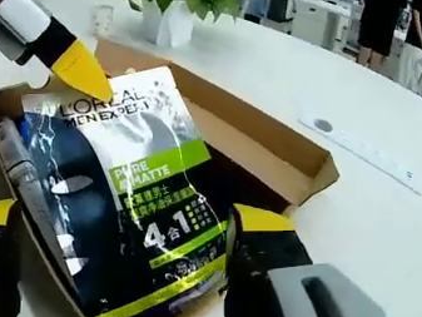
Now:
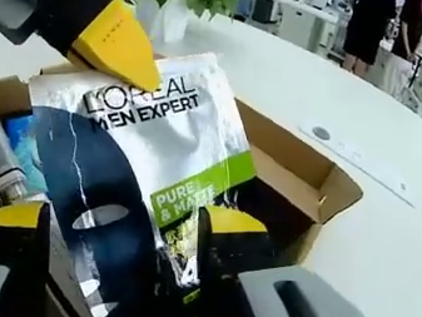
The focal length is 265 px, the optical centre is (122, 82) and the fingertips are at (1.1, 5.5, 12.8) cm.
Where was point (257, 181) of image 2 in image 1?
[233, 163]
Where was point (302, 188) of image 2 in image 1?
[288, 174]
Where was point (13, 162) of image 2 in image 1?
[24, 155]
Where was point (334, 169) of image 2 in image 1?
[328, 157]
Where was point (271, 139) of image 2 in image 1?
[260, 129]
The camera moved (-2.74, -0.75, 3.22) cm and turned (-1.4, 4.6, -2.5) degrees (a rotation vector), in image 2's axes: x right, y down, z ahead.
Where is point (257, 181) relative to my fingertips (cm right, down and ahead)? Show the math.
Same point in image 1: (233, 163)
Lens distortion: too large to triangulate
Depth by eye ≈ 16.6 cm
Right of the camera ≈ 9.8 cm
Down from the camera ≈ 7.2 cm
From the fingertips = (right, down, depth) − fingertips = (9.8, 7.2, 16.6) − (1.1, 5.5, 12.8) = (8.7, 1.7, 3.8) cm
If I closed now, would that point be between the fingertips? no
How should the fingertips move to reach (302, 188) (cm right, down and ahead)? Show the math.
Same point in image 1: (288, 174)
Lens distortion: too large to triangulate
Depth by eye ≈ 20.7 cm
Right of the camera ≈ 18.2 cm
Down from the camera ≈ 10.8 cm
From the fingertips = (right, down, depth) − fingertips = (18.2, 10.8, 20.7) − (1.1, 5.5, 12.8) = (17.1, 5.3, 7.9) cm
If I closed now, would that point be between the fingertips? no
